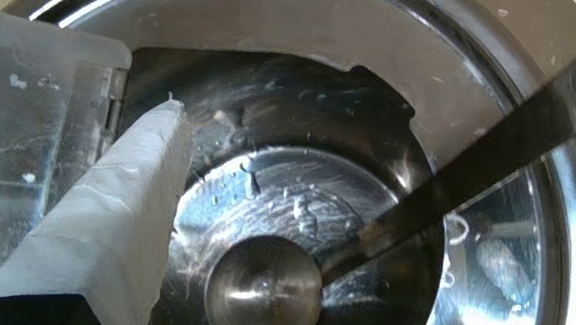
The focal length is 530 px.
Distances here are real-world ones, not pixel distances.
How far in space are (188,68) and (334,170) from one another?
0.213ft

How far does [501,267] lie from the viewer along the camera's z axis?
0.562 ft

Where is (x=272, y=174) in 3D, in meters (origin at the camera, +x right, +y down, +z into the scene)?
(-0.005, 0.004, 0.184)

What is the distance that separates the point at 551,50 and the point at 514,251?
76 millimetres

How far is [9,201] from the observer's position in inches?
6.35

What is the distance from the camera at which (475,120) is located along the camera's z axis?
184mm

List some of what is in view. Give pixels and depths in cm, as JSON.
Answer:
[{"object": "lid", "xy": [319, 22], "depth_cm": 19.9}]

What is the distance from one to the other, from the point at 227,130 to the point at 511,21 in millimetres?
113

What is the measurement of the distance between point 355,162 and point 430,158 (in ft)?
0.087

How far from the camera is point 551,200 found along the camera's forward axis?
0.561 ft

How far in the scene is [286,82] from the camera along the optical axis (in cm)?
19.0

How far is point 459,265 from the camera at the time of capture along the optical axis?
0.174 meters

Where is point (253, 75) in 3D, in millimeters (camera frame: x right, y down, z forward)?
(-12, -32, 191)

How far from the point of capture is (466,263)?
0.570ft

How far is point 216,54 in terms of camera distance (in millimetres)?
193
